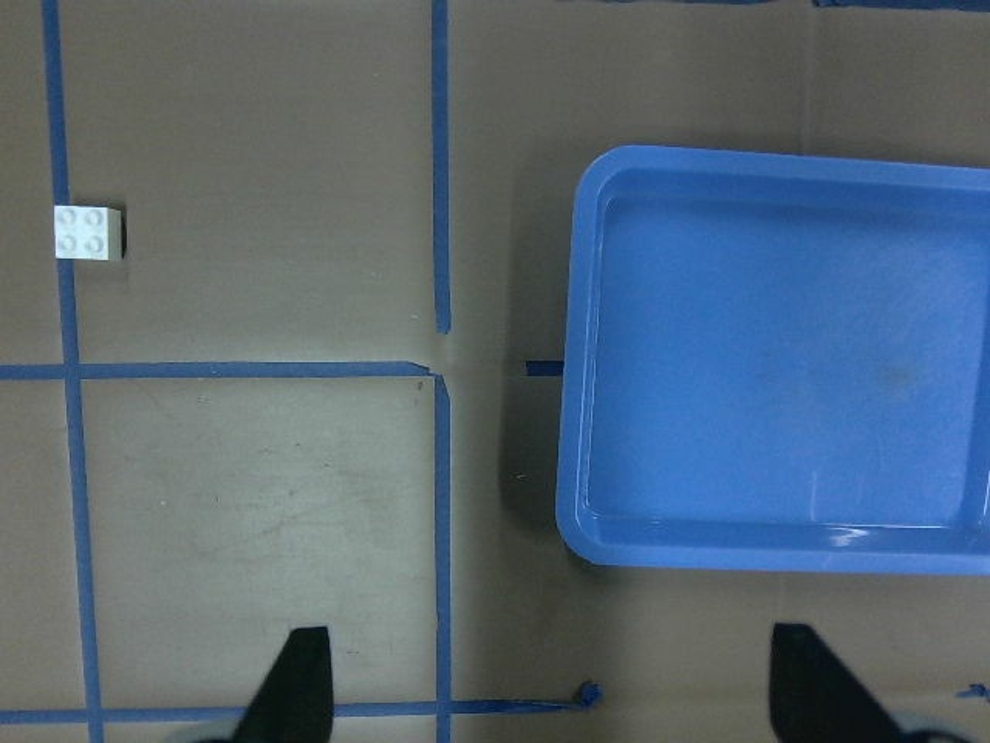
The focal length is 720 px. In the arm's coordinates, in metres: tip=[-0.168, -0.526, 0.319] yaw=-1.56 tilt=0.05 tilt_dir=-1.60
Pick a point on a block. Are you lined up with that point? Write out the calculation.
Block: at (87, 231)
Where the gripper would land: (495, 407)
Offset right in the picture ≈ -0.255 m
Offset up in the picture ≈ 0.119 m
Picture right, in the arm's axes = (cos(yaw), sin(yaw)) = (cos(-1.56), sin(-1.56)) = (0.011, -1.000)
Picture up, in the arm's axes = (-sin(yaw), cos(yaw)) = (1.000, 0.011)
Move = offset right × picture right + offset up × picture up = -0.255 × (0.011, -1.000) + 0.119 × (1.000, 0.011) = (0.116, 0.256) m
New position = tip + move = (-0.168, -0.526) + (0.116, 0.256) = (-0.052, -0.270) m
Length of the move = √(0.116² + 0.256²) = 0.281 m
Lined up (within 0.02 m)? 0.281 ≥ 0.02, so no
